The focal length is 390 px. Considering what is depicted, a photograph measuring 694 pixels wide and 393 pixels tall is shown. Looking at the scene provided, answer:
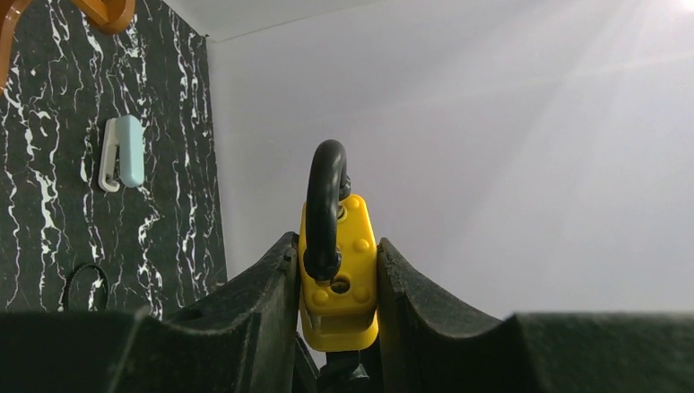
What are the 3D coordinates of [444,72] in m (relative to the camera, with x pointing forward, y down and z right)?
(0.787, -0.252, 0.197)

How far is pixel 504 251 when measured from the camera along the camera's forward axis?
72.6cm

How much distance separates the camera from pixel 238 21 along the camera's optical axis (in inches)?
33.45

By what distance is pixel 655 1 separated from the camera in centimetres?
71.8

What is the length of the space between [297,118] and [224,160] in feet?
0.61

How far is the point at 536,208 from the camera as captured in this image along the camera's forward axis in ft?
2.36

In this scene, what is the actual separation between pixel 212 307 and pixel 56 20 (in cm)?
57.0

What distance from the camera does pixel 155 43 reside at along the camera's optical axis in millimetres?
674

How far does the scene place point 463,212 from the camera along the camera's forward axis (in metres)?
0.75

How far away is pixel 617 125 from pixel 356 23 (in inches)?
21.67

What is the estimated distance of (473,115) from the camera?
76.4 centimetres

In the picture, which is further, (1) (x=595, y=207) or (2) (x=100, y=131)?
(1) (x=595, y=207)

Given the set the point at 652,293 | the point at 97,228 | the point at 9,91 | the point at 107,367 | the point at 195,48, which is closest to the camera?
the point at 107,367

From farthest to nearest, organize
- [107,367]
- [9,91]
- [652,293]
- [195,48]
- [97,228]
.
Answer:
[195,48]
[652,293]
[97,228]
[9,91]
[107,367]

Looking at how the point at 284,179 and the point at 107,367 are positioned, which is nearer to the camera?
the point at 107,367

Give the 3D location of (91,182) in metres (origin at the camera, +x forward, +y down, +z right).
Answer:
(0.490, -0.018, -0.327)

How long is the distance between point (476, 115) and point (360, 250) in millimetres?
706

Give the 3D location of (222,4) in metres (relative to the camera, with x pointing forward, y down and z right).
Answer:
(0.786, -0.393, -0.253)

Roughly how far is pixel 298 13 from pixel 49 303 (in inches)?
28.15

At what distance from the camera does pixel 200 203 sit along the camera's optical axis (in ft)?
2.42

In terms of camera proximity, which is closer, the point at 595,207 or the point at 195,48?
the point at 595,207

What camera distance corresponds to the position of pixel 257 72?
0.88m

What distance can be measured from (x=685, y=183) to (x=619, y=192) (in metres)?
0.10
